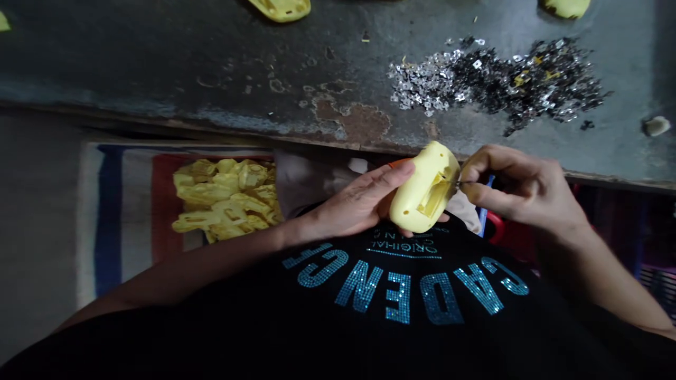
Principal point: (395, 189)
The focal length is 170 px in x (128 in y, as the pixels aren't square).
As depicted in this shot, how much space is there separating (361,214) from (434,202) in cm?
7.0

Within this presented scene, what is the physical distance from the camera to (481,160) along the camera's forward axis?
5.89 inches

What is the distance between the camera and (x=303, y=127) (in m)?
0.205

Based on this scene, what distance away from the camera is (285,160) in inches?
14.06

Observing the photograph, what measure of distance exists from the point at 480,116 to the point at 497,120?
0.026 meters

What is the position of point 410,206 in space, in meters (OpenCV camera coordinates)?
(0.012, 0.019, 0.140)

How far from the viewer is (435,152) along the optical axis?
162 millimetres

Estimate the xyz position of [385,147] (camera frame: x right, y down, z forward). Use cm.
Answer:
(-1.4, -7.0, 21.7)

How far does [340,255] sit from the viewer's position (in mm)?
135

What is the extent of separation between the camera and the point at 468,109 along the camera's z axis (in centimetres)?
23.2

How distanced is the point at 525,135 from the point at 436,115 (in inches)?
5.31

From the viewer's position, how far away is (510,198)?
13.2 centimetres

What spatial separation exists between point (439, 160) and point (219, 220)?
799mm

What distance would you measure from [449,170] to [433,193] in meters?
0.035

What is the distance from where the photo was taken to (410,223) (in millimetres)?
142

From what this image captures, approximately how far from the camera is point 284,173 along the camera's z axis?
13.65 inches

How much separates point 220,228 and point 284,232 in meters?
0.740

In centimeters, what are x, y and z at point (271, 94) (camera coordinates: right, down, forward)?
(-14.8, -14.7, 20.2)
